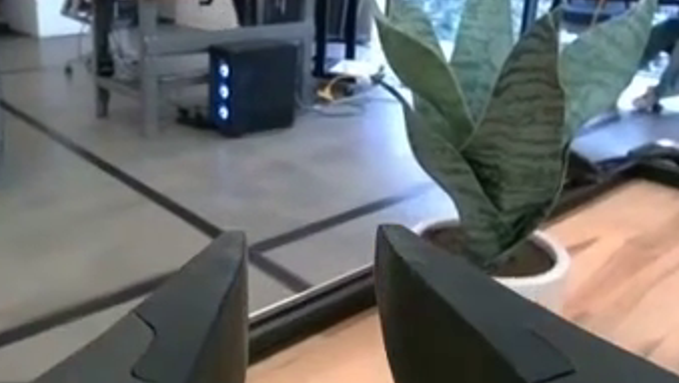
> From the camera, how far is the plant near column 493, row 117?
34.6cm or so.
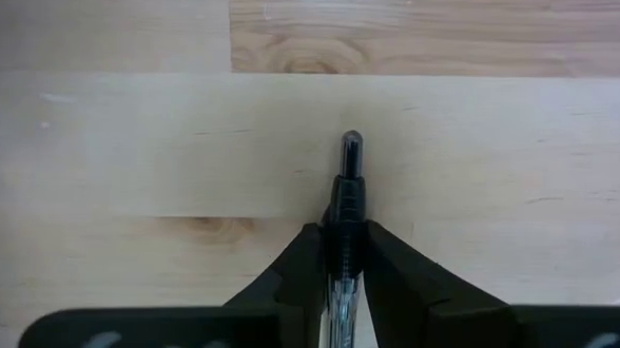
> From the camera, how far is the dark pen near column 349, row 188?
9.5cm or so.
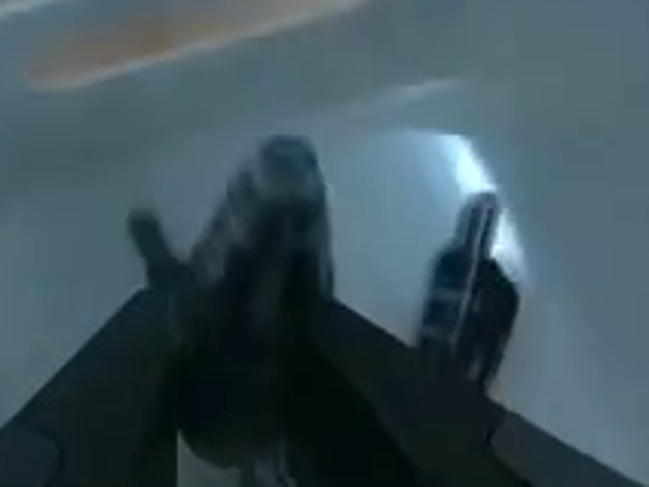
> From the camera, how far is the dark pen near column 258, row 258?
8.6cm or so.
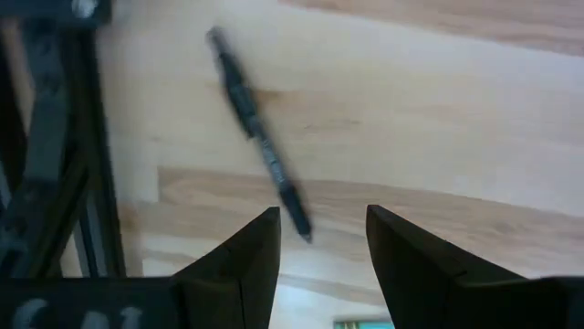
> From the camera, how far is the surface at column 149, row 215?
21.6cm or so.
